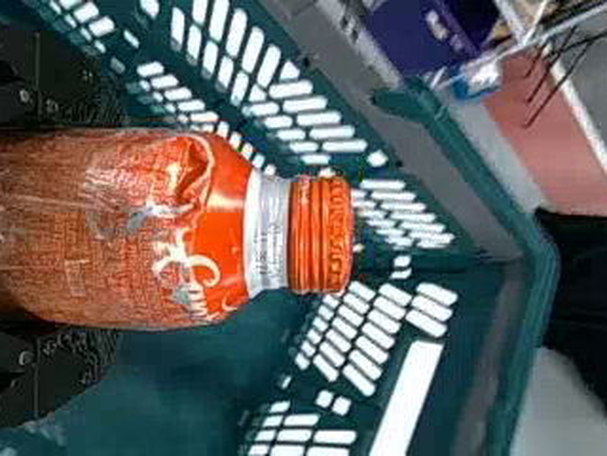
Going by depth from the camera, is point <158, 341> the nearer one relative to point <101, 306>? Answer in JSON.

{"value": false}

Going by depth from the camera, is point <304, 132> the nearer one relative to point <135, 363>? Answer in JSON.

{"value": true}

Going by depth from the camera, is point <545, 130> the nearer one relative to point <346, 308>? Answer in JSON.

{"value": false}

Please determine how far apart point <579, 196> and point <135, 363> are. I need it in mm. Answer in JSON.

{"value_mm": 3780}

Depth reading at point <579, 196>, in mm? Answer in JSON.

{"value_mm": 3333}

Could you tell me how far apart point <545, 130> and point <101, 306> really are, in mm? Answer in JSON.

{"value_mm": 3300}

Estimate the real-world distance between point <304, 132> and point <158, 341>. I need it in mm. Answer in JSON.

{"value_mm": 224}

